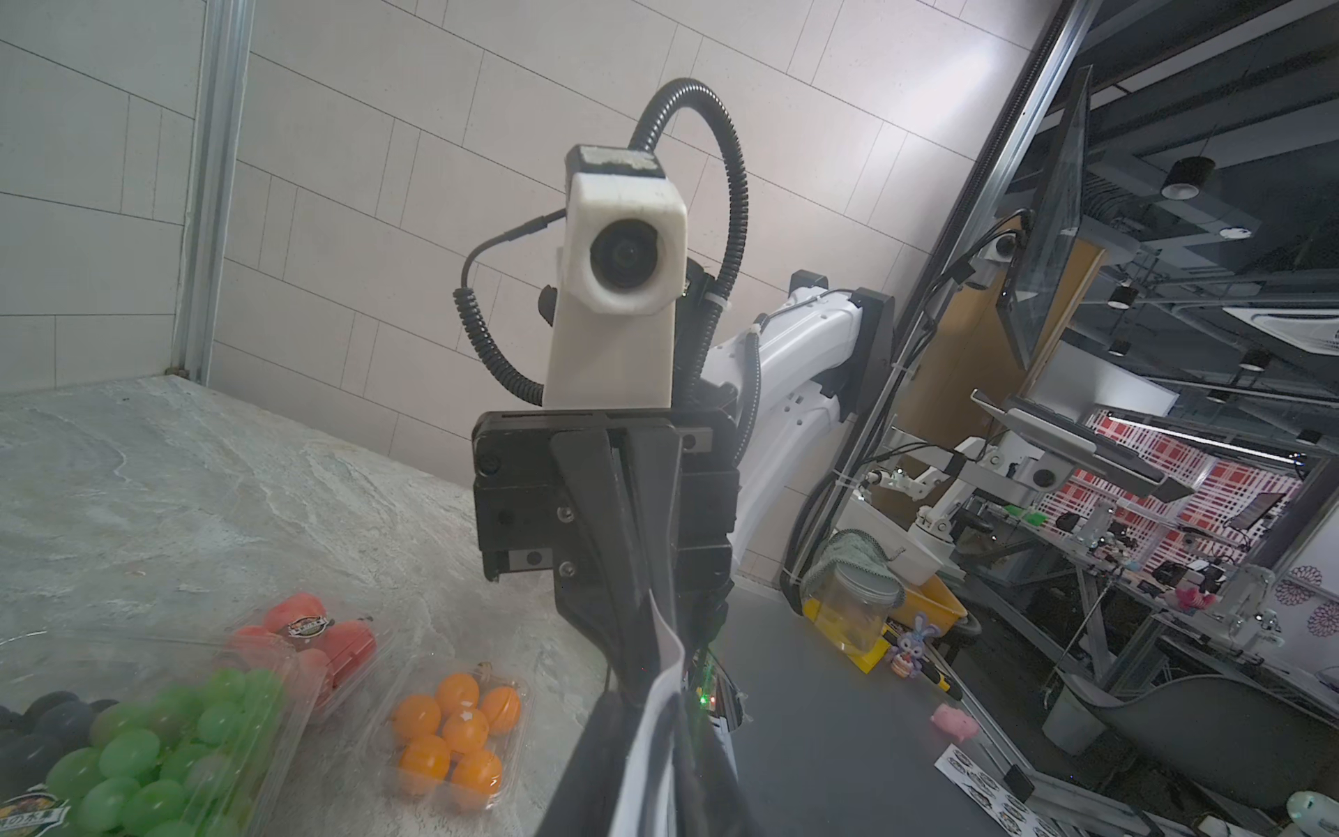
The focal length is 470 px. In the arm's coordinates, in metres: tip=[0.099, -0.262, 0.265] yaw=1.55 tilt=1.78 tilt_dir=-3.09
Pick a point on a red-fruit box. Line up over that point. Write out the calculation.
Red-fruit box: pixel (341, 637)
Where the gripper would land: below the picture
Offset right in the picture ≈ -0.166 m
Offset up in the picture ≈ 0.219 m
Picture right, in the arm's axes = (cos(yaw), sin(yaw)) = (cos(1.55), sin(1.55)) = (0.021, 1.000)
Picture up, in the arm's axes = (-sin(yaw), cos(yaw)) = (-1.000, 0.021)
Move = offset right * picture right + offset up * picture up = -0.166 * (0.021, 1.000) + 0.219 * (-1.000, 0.021) = (-0.222, -0.161) m
Goal = tip + move = (0.099, -0.262) + (-0.222, -0.161) = (-0.123, -0.423) m
Length of the move = sqrt((-0.222)^2 + (-0.161)^2) = 0.274 m
Lined up already (within 0.02 m)? 0.274 >= 0.02, so no
